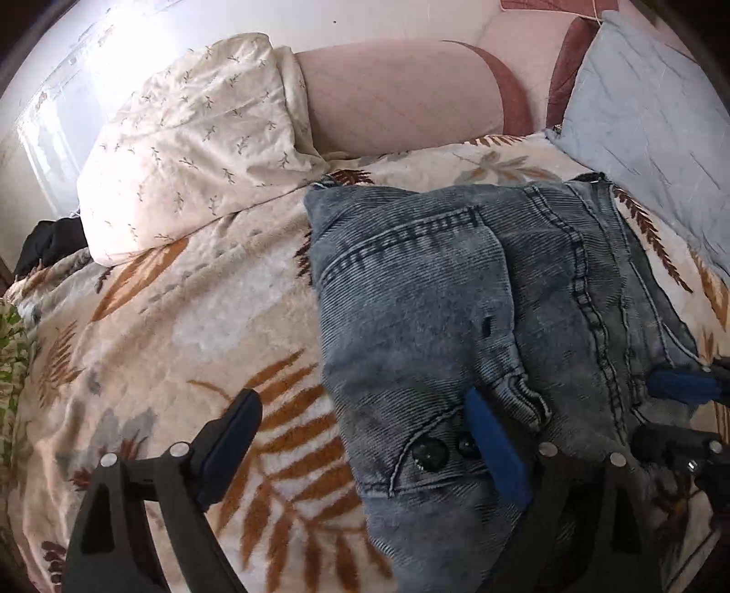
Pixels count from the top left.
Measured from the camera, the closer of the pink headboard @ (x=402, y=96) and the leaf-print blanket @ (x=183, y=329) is the leaf-print blanket.
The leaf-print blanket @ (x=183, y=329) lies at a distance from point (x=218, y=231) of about 5.4 inches.
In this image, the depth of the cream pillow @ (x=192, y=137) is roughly 9.1 inches.
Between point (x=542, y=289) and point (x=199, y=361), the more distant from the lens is point (x=199, y=361).
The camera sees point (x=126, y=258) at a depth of 11.2 inches.
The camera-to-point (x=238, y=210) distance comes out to 11.9 inches.
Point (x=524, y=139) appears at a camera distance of 14.3 inches.
